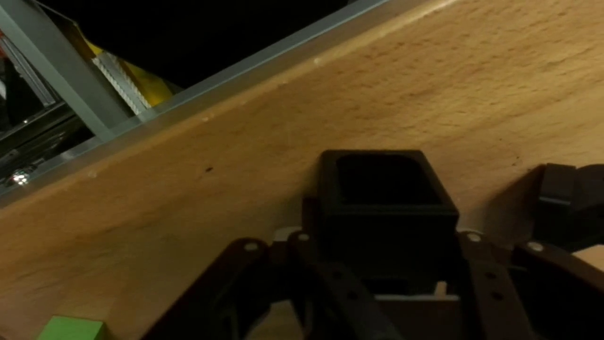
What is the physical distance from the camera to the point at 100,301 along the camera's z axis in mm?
213

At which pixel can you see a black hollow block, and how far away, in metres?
[386, 236], 0.124 metres

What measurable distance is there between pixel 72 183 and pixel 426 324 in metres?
0.162

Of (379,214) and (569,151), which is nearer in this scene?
(379,214)

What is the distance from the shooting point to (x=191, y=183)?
161 millimetres

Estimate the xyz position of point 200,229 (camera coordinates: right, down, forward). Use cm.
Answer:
(-5.3, 2.9, 17.8)

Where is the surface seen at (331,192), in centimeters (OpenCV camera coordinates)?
(1.1, 0.7, 12.9)

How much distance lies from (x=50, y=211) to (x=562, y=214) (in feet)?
0.750

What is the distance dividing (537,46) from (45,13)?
11.38 inches

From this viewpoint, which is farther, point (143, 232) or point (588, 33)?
point (143, 232)

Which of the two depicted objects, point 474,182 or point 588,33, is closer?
point 588,33

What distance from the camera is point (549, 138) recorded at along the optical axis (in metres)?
0.145

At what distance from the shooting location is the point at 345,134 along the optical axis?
146mm

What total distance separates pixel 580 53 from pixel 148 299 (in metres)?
0.244

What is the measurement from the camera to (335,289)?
0.295 ft

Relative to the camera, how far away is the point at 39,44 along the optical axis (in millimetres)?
226

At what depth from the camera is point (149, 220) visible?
0.175m

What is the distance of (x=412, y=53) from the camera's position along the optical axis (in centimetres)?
12.7
